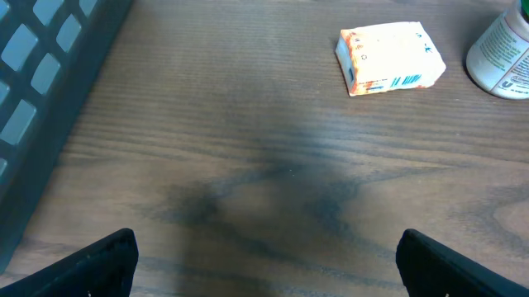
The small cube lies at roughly 8.2 inches from the camera.
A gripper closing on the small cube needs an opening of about 3.0 inches.
